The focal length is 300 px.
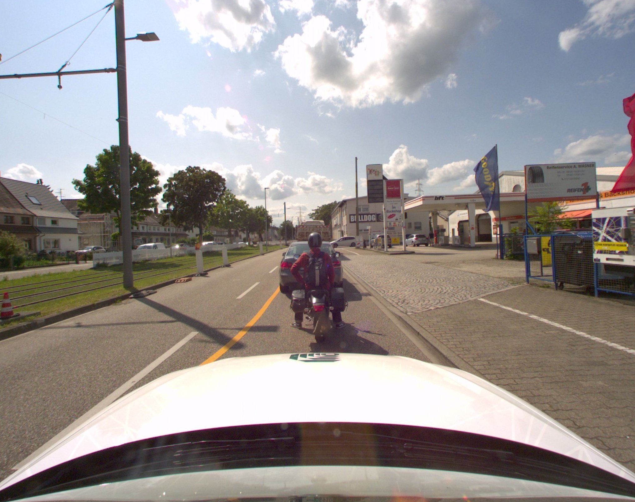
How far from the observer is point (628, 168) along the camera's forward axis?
929 cm

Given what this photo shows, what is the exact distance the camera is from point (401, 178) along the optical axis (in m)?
25.4

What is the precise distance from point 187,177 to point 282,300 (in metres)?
37.9

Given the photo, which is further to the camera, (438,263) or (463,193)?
(463,193)

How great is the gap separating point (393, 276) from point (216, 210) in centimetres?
4867

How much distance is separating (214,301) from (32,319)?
11.8 feet

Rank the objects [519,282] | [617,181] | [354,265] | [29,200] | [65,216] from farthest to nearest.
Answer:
[65,216] → [29,200] → [354,265] → [617,181] → [519,282]

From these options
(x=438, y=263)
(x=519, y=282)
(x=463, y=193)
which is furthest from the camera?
(x=463, y=193)

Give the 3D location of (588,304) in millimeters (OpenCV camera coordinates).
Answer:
(5040, 962, 5834)

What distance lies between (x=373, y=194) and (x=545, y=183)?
57.1 ft

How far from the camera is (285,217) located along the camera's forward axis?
69778 millimetres

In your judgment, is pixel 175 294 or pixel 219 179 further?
pixel 219 179

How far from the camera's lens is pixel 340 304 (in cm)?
444

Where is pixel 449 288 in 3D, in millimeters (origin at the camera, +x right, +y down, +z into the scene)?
(3499, 964, 8243)

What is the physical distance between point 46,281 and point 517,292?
19.1m

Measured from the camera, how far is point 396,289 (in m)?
8.66

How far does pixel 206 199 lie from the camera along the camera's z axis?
39572 mm

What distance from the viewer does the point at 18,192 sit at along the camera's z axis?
36.7 metres

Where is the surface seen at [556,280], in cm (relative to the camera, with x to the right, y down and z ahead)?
(572, 69, 747)

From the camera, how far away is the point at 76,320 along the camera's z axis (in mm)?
6618

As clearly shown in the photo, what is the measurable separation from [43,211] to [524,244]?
164ft

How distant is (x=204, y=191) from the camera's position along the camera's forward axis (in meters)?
38.4

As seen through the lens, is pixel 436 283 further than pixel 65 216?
No
